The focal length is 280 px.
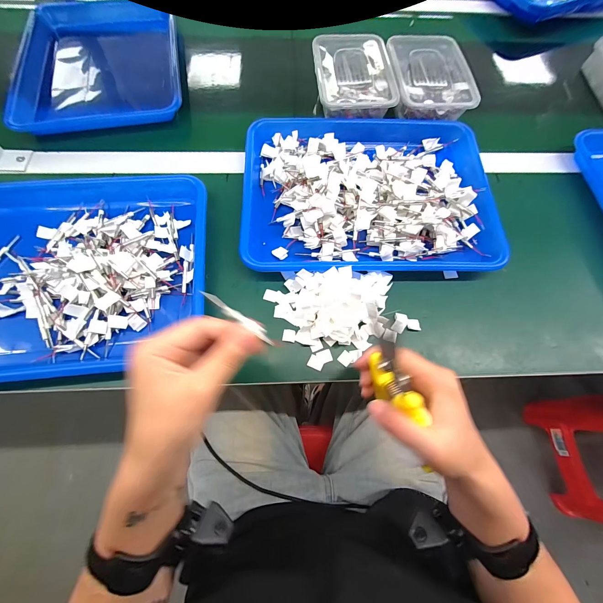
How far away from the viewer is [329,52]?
44.1 cm

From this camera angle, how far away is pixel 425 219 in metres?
0.35

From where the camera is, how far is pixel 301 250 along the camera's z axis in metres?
0.36

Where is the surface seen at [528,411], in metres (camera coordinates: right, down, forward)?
(0.803, 0.390, 0.993)

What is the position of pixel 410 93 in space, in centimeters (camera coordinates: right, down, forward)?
(16.1, -30.7, 41.5)

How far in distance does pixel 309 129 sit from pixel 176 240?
0.873ft

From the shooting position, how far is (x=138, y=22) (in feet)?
1.96

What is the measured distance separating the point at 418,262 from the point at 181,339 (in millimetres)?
296

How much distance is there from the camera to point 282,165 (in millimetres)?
394

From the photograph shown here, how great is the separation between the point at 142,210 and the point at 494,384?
3.906ft

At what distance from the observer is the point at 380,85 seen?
417 millimetres

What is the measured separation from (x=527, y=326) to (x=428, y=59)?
0.43 meters

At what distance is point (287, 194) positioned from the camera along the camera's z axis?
369 millimetres

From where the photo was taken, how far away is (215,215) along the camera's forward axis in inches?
15.31

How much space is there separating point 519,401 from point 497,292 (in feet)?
2.99

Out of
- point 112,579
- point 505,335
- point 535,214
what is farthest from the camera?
point 535,214

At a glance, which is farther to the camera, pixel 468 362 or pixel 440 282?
pixel 440 282

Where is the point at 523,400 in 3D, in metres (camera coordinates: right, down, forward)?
(0.797, 0.356, 1.007)

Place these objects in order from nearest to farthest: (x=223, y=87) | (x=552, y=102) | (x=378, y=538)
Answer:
(x=378, y=538) → (x=223, y=87) → (x=552, y=102)

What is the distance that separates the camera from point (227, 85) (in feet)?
1.63

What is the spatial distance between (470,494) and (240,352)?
0.22 meters

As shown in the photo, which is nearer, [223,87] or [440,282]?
[440,282]
